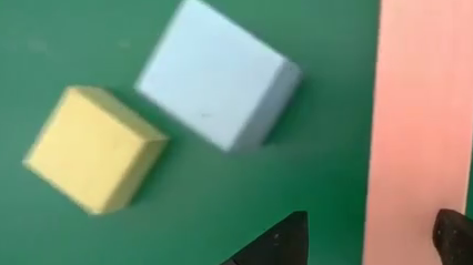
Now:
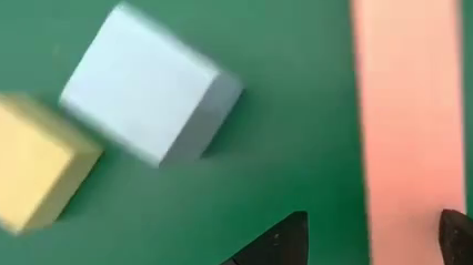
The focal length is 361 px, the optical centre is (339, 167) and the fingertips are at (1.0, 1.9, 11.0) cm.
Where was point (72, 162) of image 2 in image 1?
[142, 150]
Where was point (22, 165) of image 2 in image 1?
[97, 152]
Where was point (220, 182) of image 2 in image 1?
[275, 170]
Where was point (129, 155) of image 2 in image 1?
[196, 142]
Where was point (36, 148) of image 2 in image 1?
[108, 135]
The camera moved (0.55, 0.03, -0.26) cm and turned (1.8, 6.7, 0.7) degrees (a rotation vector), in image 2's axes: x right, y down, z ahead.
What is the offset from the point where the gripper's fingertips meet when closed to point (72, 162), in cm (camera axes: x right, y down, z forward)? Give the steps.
In image 1: (142, 150)
Lens distortion: small, but the parallax is too slight for a reliable depth
Depth ≈ 10.3 cm
Right of the camera = (x − centre x) × depth / focal length = (72 − 339) × 10.3 / 361 = -7.6 cm
Down from the camera = (y − centre y) × depth / focal length = (162 − 167) × 10.3 / 361 = -0.1 cm
Offset = (right, down, depth) − fingertips = (-7.6, -0.1, 10.3) − (1.0, 1.9, 11.0) = (-8.6, -2.0, -0.7) cm
Between the fingers? no
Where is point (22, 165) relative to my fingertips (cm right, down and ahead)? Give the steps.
In image 1: (97, 152)
Lens distortion: small
Without the rotation = (97, 152) rotated by (-1.8, -6.7, -0.7) degrees = (30, 166)
Disparity in x = 30 − 22 = 8 px, too small to triangulate
Depth ≈ 9.9 cm
Right of the camera = (x − centre x) × depth / focal length = (22 − 339) × 9.9 / 361 = -8.7 cm
Down from the camera = (y − centre y) × depth / focal length = (165 − 167) × 9.9 / 361 = -0.1 cm
Offset = (right, down, depth) − fingertips = (-8.7, -0.1, 9.9) − (1.0, 1.9, 11.0) = (-9.7, -2.0, -1.1) cm
Between the fingers? no
